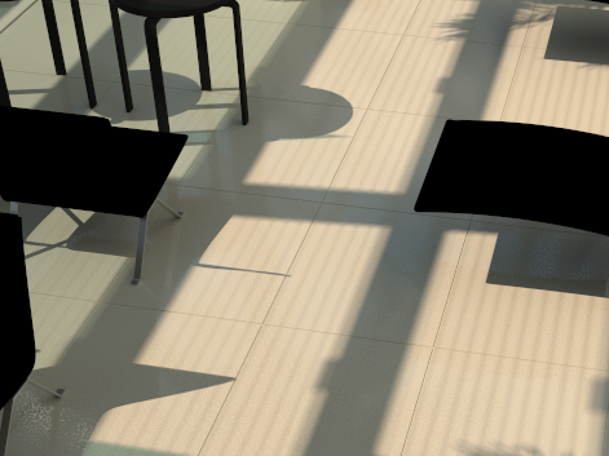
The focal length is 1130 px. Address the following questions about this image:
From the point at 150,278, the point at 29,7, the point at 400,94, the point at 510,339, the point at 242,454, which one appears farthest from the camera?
the point at 29,7

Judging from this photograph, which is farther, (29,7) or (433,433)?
(29,7)

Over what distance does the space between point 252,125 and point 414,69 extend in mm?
1273

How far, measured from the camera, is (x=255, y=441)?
4.68m

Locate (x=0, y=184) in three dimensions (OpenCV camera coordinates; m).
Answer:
(-1.46, -0.19, 5.73)

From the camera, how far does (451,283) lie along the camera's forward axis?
563 centimetres

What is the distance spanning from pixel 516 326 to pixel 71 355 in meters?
2.06

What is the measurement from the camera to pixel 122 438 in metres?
4.73

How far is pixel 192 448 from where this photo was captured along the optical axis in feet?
15.3

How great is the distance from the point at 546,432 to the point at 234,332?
1549mm

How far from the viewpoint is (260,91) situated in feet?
24.5

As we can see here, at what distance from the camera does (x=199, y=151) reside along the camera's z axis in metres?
6.83

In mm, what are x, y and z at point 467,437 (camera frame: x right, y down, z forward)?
(681, 865, 4653)

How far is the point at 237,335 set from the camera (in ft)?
17.5

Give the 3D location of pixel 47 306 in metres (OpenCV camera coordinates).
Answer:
(-1.23, 0.39, 5.56)

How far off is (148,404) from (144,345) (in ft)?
1.40

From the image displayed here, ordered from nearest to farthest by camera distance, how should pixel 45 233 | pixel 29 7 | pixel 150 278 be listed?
1. pixel 150 278
2. pixel 45 233
3. pixel 29 7

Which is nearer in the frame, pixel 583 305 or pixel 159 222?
pixel 583 305

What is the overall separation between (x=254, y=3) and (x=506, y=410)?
4.70 meters

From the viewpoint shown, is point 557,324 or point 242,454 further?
point 557,324

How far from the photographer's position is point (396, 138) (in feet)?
22.7

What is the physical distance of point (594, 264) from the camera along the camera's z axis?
5731mm

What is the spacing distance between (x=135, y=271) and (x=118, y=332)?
17.7 inches
